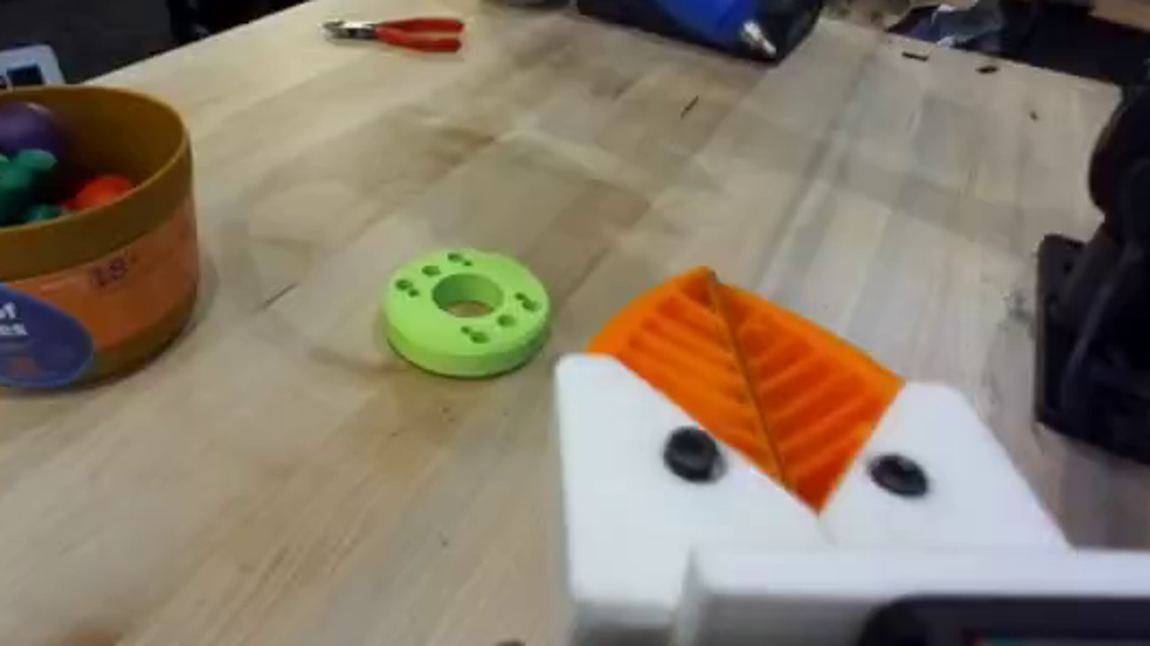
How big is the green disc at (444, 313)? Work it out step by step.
True span ≈ 8.4 cm
Opposite edges: (385, 313), (547, 313)
Apparent span = 547 − 385 = 162 px
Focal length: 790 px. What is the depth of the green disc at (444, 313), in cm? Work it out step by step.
Depth = focal length × true span ÷ apparent span = 790 × 8.4 ÷ 162 = 41.0 cm
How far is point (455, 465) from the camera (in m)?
0.356
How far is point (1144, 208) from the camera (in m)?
0.367
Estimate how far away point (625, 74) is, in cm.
73.6
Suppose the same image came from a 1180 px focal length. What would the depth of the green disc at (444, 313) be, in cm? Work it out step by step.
Depth = focal length × true span ÷ apparent span = 1180 × 8.4 ÷ 162 = 61.2 cm
